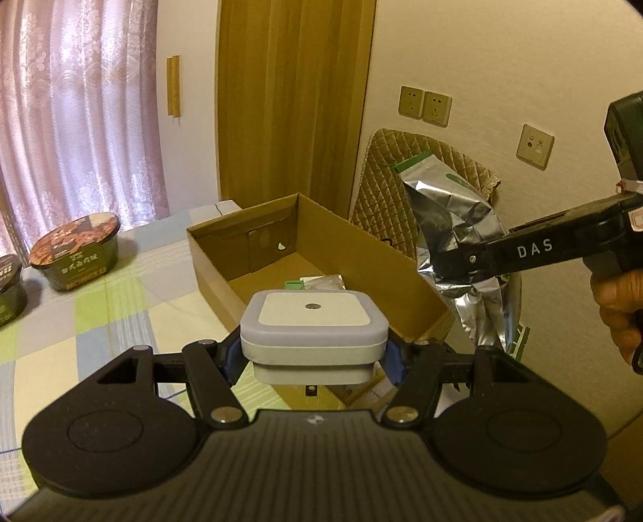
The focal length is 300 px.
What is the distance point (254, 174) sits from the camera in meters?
0.776

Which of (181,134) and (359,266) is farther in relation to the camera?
(181,134)

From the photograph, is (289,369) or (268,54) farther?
(268,54)

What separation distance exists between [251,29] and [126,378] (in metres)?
0.738

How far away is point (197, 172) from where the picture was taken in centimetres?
84.9

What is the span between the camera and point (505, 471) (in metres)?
0.036

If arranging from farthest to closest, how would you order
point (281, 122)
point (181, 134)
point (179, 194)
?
1. point (179, 194)
2. point (181, 134)
3. point (281, 122)

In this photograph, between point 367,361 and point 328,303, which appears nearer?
point 367,361

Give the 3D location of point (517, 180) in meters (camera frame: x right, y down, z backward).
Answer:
(0.496, -0.186, -0.599)

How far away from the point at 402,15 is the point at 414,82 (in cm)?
22.7

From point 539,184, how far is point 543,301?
313mm

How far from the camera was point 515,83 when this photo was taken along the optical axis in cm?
50.4

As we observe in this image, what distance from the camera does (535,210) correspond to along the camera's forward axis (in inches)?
23.01

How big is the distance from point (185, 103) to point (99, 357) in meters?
0.765

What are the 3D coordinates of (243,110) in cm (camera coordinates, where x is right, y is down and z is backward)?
(-17.5, -35.4, -65.6)

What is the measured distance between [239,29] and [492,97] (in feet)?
2.044

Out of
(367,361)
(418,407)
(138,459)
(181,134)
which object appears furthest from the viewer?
(181,134)

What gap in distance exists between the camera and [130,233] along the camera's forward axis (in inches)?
23.82

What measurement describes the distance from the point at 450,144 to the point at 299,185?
462mm

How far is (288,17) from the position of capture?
0.571 metres

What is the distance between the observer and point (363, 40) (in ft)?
2.433

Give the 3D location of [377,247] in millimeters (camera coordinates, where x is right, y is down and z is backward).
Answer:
(88, -13, -422)

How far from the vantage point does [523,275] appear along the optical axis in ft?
2.175
